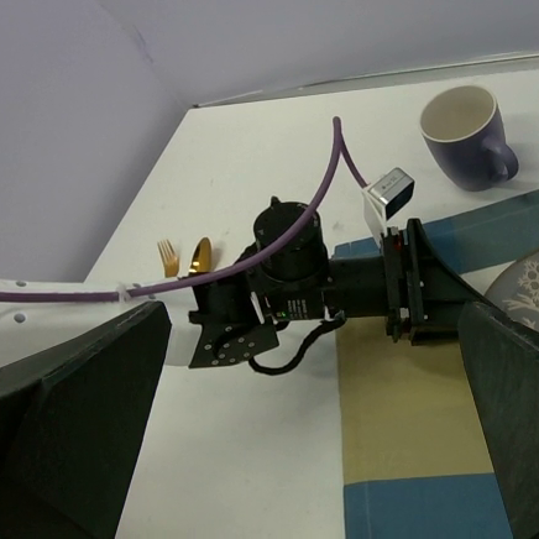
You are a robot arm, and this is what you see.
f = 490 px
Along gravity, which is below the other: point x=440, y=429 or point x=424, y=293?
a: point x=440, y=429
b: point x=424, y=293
a

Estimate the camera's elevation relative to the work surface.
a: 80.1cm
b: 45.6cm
b

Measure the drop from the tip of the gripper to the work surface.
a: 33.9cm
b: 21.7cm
a

